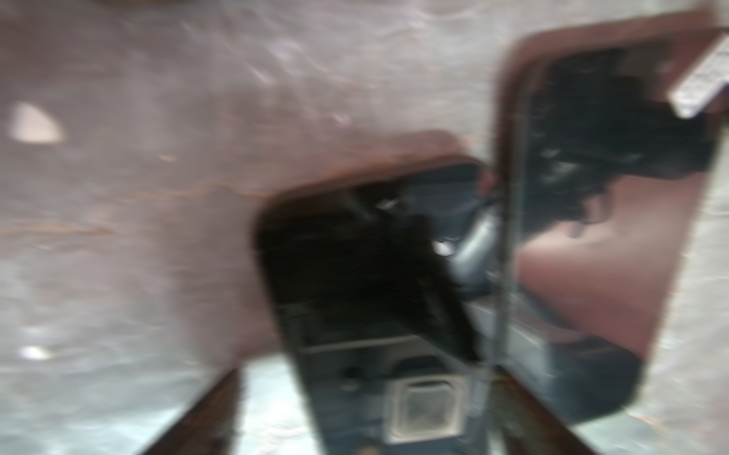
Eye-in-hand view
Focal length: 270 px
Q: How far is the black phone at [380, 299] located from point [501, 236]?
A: about 4.3 centimetres
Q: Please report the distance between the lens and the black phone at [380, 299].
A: about 8.7 centimetres
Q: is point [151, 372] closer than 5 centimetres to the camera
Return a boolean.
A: false
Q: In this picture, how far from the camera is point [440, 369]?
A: about 10.1 centimetres
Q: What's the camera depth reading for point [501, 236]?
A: about 8.8 centimetres
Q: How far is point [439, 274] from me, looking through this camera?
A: about 8.7 centimetres
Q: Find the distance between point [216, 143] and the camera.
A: about 7.3 centimetres
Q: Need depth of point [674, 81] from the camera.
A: about 7.8 centimetres
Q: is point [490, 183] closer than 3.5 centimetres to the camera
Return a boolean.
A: false
